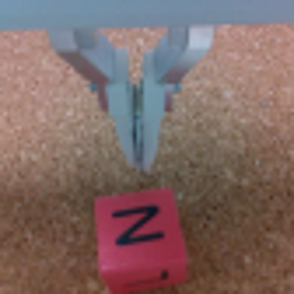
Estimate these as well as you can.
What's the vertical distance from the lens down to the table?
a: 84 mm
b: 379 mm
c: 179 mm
c
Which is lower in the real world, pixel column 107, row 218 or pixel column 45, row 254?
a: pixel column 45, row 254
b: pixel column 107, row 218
a
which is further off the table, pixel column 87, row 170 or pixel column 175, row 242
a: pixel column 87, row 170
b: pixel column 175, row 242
b
